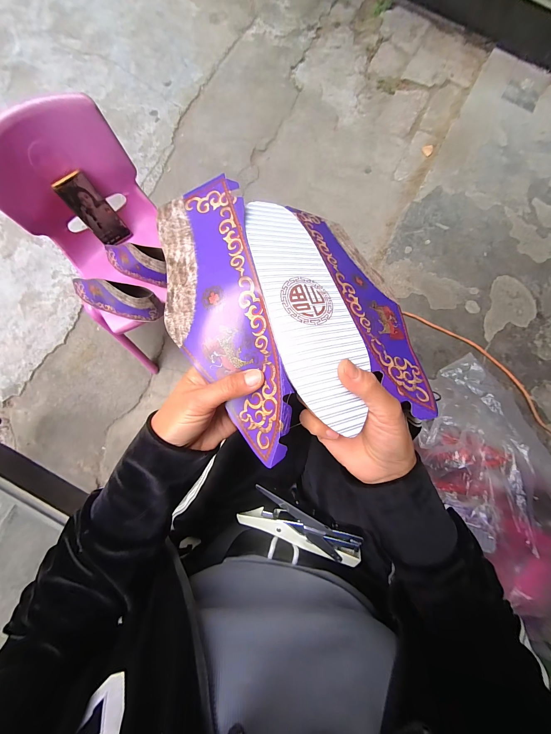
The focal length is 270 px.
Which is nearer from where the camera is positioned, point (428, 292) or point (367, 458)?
point (367, 458)

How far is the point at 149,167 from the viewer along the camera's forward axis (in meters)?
0.913

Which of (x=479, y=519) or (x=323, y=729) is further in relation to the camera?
(x=479, y=519)

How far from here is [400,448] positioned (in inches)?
8.88

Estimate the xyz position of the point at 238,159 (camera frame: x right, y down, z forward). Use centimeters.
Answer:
(-12.3, -68.7, 91.0)

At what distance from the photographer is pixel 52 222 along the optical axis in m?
0.598

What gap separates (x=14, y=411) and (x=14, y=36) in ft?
3.941

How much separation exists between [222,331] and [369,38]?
1272 mm

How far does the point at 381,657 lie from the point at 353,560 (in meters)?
0.158

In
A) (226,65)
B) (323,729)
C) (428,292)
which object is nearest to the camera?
(323,729)

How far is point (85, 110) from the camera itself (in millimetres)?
479

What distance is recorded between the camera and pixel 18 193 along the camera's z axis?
52.5 centimetres

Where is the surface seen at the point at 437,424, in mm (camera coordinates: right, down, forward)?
(372, 133, 632)

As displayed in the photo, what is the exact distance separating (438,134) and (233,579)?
50.22 inches

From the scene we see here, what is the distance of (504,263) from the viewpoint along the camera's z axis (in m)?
0.829

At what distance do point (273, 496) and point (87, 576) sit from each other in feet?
0.681

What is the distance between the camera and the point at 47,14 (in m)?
0.888

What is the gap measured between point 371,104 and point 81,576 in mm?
1324

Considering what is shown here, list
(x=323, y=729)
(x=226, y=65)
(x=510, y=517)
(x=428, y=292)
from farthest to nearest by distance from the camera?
(x=226, y=65)
(x=428, y=292)
(x=510, y=517)
(x=323, y=729)

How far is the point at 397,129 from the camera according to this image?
0.886 metres

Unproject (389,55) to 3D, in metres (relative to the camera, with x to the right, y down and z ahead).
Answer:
(0.369, -1.013, 0.892)

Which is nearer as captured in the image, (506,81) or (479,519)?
(479,519)

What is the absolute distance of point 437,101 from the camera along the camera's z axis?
34.57 inches
